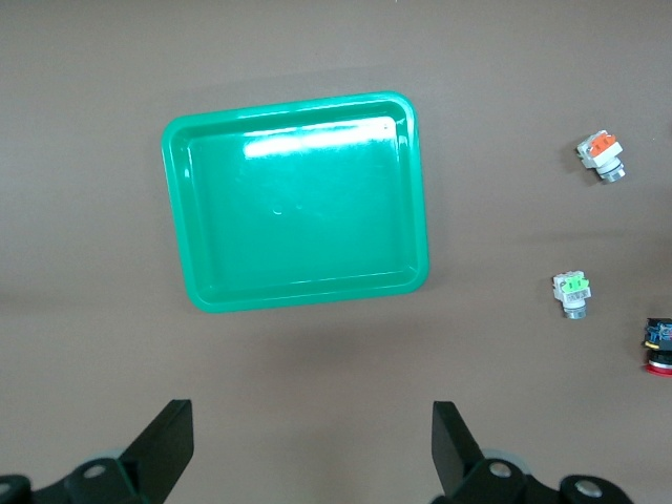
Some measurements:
pixel (419, 104) depth (centimetres): 54.0
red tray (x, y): No red tray in view.
depth to the tape at (307, 367) (centimetres): No tape in this image.
pixel of the green tray: (186, 221)
